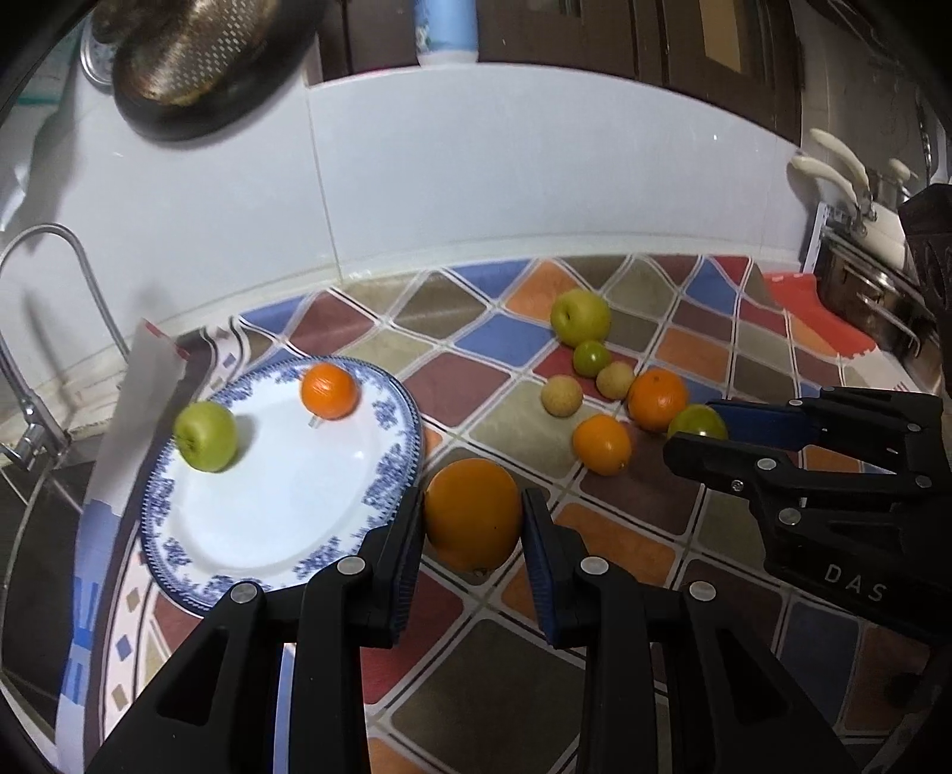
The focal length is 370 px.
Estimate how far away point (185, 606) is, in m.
0.127
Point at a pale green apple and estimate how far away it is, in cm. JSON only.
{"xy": [205, 436], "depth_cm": 19.2}
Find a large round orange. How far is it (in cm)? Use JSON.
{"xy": [472, 511], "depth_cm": 9.8}
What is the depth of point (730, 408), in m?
0.134
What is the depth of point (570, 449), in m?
0.216
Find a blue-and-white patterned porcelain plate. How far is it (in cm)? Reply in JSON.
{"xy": [392, 476], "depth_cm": 19.6}
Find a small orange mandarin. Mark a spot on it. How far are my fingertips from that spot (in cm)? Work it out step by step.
Where the fingertips would meet: pixel (470, 500), depth ~ 13.1 cm
Small orange mandarin: pixel (329, 390), depth ~ 22.6 cm
Ahead = object depth - fingertip depth = 22.6 - 13.1 = 9.5 cm
Right of the fingertips ~ -9.2 cm
Down from the fingertips ~ -4.4 cm
Total distance = sqrt(ahead**2 + right**2 + down**2) = sqrt(9.5**2 + (-9.2)**2 + (-4.4)**2) = 13.9 cm
